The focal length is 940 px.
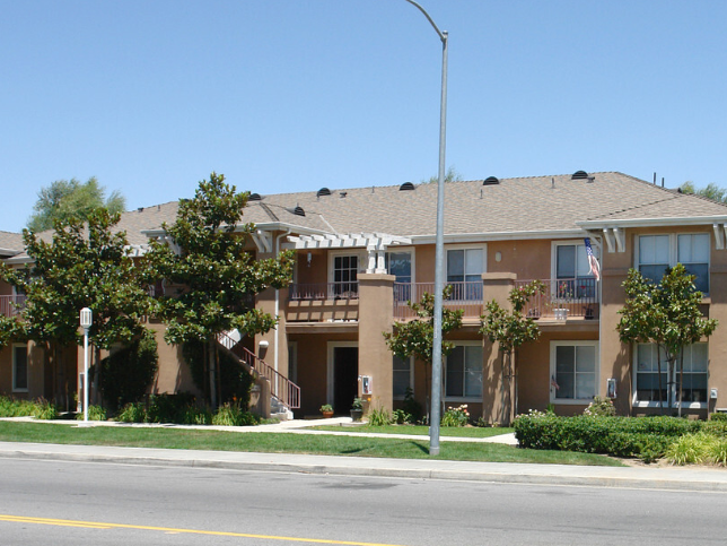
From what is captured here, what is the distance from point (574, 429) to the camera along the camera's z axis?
18734mm

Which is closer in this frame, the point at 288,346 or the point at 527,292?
the point at 527,292

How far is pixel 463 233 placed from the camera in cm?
2758

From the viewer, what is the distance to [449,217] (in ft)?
96.2

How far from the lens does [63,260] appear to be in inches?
1093

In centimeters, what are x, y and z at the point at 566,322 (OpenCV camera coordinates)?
(545, 134, 2528)

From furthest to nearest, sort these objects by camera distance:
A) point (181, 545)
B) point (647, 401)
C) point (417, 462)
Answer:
point (647, 401) → point (417, 462) → point (181, 545)

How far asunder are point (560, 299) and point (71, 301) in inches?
549

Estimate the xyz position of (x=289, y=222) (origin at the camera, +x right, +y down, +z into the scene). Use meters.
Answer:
(-2.30, -1.58, 29.17)

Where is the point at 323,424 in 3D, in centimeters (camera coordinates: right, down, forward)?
(-110, 414, 2573)

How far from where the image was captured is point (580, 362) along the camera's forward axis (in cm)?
2669

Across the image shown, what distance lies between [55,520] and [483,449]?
9.90 metres

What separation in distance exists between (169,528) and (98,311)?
57.3ft

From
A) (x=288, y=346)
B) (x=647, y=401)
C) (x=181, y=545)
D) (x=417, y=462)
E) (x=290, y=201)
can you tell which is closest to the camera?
(x=181, y=545)

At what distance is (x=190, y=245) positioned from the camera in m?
25.6

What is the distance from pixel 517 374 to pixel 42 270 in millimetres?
14324

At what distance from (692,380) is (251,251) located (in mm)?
13422

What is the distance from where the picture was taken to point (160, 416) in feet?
86.9

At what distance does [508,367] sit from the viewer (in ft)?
85.1

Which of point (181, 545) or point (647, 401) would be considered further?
point (647, 401)

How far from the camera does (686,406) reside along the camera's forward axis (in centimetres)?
2372

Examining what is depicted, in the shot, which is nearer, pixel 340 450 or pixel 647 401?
pixel 340 450

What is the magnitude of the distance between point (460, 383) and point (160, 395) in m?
8.78
